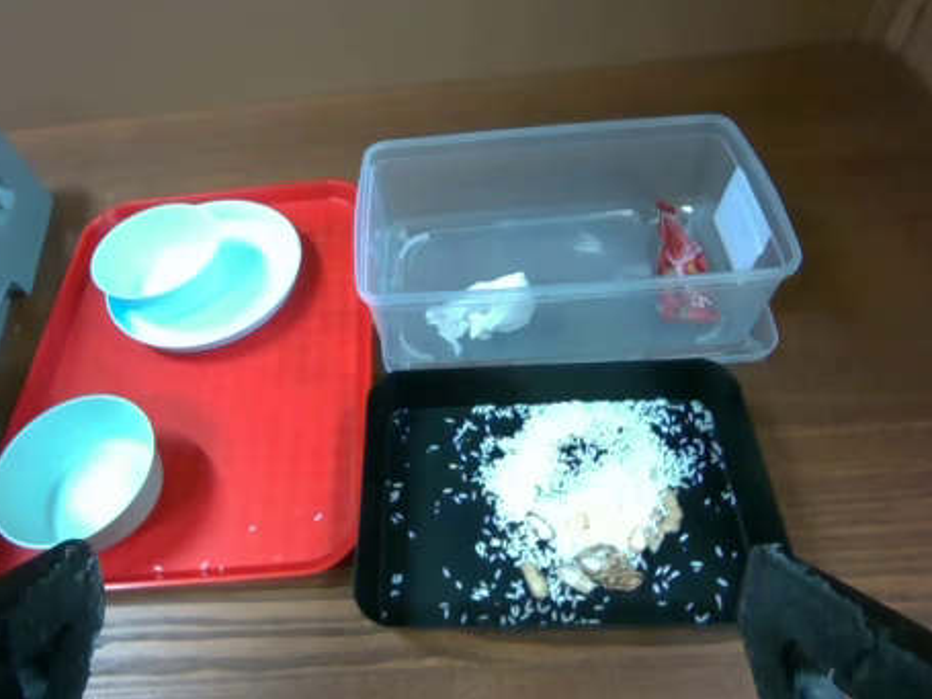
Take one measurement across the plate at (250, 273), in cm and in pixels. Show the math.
True size ≈ 17.2 cm
Edge pixels: (148, 345), (286, 220)
Size in the image = √((286 − 148)² + (345 − 220)²) = 186 px
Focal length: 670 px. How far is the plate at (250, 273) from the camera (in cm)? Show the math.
Depth = focal length × true size ÷ size in the image = 670 × 17.2 ÷ 186 = 62.0 cm
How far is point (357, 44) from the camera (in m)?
0.770
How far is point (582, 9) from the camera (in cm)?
74.6
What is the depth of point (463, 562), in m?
0.449
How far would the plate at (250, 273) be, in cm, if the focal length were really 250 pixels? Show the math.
Depth = focal length × true size ÷ size in the image = 250 × 17.2 ÷ 186 = 23.1 cm
